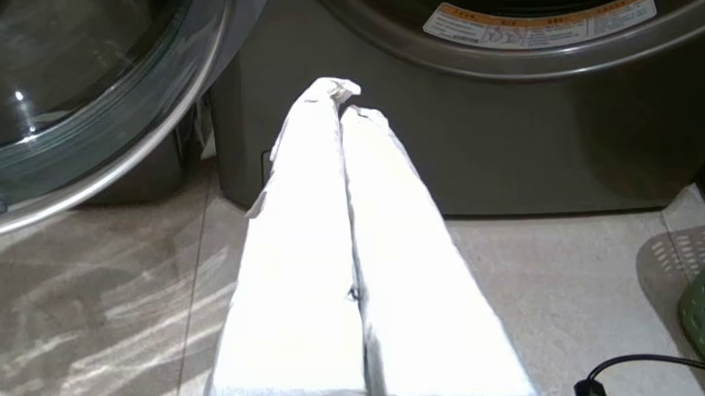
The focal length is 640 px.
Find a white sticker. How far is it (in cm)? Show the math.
Location: (475, 29)
Edge pixels: (424, 30), (656, 15)
Apparent span = sqrt((656 - 424)**2 + (30 - 15)**2) = 232 px
Real span ~ 23.5 cm
Distance = focal length * real span / apparent span = 640 * 23.5 / 232 = 64.8 cm
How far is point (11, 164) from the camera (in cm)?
47.5
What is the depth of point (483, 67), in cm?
67.3
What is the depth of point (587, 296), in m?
0.813
